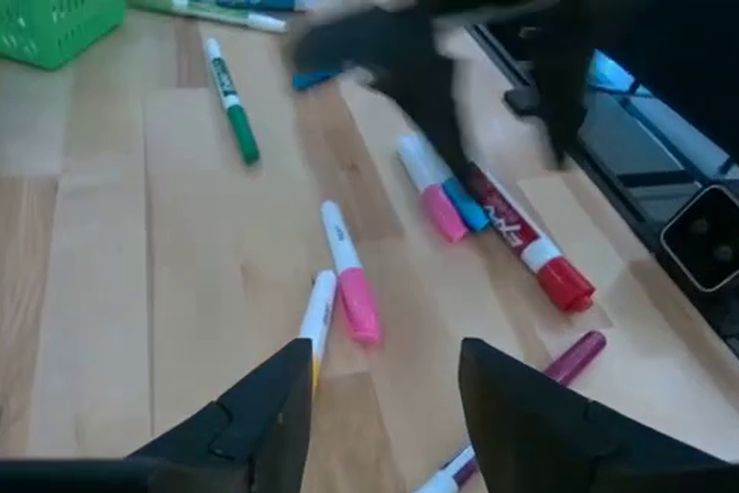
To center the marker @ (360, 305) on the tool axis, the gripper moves 0.3cm to the left and 3.2cm down.
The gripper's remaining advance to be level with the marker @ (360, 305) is 10.8cm.
